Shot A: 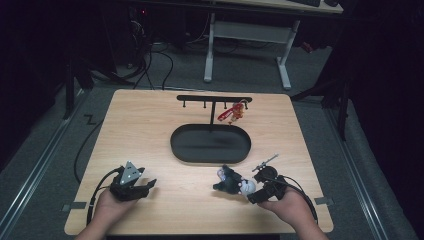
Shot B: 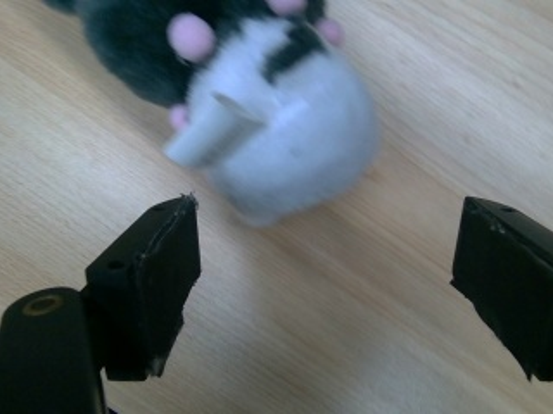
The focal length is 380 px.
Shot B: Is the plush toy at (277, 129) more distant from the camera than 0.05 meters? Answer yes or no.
yes
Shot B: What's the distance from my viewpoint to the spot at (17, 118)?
about 0.149 meters
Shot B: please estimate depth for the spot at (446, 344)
about 0.137 meters
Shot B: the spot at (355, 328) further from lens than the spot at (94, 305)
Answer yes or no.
yes
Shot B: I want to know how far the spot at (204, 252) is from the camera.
about 0.144 meters
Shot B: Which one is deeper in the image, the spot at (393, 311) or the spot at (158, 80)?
the spot at (393, 311)
